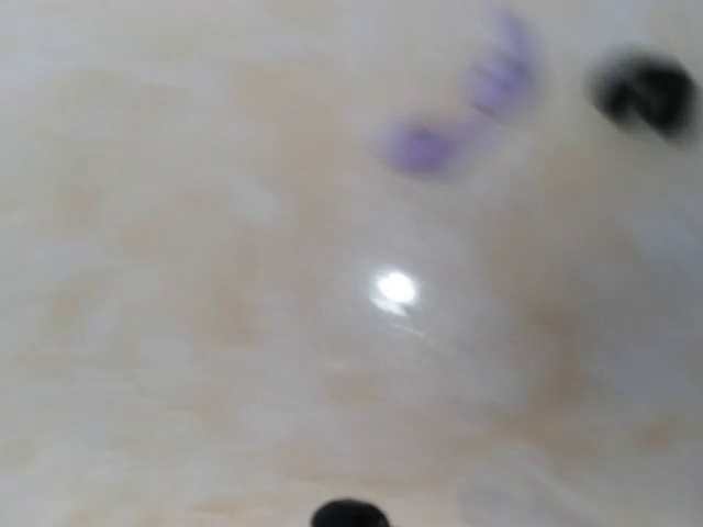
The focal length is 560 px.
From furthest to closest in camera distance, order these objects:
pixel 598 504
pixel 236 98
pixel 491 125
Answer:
pixel 236 98 > pixel 491 125 > pixel 598 504

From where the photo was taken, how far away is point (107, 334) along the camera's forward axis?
0.20 meters

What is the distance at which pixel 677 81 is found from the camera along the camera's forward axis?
137 mm

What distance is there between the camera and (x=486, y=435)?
5.91 inches

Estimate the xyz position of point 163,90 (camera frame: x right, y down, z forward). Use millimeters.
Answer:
(-72, -68, 210)

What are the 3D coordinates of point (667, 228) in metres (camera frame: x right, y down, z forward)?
(0.087, -0.009, 0.139)

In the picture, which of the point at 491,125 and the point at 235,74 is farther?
the point at 235,74

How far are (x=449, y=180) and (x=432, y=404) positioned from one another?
6.5 cm

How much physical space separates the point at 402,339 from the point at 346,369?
2.0 centimetres

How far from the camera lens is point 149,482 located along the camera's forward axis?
0.19 metres

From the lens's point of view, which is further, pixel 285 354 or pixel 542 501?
pixel 285 354

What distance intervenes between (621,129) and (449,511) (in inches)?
4.67

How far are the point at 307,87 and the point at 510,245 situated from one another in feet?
0.28

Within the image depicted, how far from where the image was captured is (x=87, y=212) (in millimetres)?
218

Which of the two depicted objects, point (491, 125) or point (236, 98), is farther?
point (236, 98)

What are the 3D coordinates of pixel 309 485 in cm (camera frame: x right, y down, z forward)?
(-1.1, 6.9, 16.7)

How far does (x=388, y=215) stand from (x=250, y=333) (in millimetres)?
59

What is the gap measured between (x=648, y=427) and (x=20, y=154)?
0.902 ft

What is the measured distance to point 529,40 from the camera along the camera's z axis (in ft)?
0.51

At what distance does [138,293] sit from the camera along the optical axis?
202 mm

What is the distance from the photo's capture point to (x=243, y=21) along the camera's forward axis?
19.9cm

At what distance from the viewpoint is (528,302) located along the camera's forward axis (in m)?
0.15

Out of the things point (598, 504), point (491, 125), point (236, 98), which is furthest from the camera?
point (236, 98)
